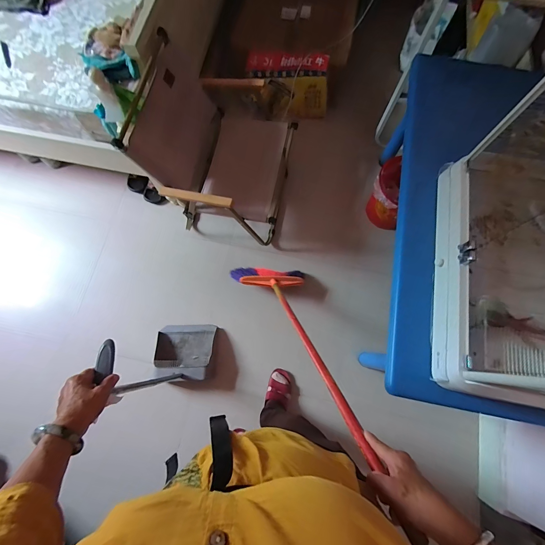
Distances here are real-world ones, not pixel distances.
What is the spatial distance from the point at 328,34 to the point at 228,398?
1.784 meters

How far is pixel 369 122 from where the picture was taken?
1.750 m

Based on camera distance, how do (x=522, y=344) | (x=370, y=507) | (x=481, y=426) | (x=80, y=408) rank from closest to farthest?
(x=370, y=507) → (x=80, y=408) → (x=522, y=344) → (x=481, y=426)

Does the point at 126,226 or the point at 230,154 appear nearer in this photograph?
the point at 230,154

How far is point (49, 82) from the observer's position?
97.6 cm

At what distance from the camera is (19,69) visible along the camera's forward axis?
98.3 cm

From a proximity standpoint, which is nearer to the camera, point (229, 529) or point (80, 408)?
point (229, 529)

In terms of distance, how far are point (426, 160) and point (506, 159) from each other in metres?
0.226

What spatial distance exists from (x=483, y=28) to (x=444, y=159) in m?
0.746

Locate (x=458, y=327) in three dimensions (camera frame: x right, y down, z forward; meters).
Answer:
(0.454, 0.135, 0.698)

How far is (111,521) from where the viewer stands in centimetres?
23.9

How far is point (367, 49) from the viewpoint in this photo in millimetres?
1543

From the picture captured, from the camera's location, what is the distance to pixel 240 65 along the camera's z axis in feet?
5.013

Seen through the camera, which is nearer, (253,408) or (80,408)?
(80,408)

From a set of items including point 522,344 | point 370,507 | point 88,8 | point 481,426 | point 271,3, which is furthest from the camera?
point 271,3

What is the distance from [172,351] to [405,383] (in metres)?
0.927

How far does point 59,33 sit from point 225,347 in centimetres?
132.7

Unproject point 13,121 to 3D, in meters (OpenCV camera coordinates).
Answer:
(-0.931, -0.543, 1.031)

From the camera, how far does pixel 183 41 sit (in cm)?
103.4

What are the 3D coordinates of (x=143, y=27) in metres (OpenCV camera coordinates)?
(-0.391, -0.742, 0.869)

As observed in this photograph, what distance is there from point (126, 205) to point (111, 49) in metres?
0.809

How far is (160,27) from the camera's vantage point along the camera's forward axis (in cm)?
91.9

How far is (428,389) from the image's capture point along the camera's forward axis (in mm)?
745
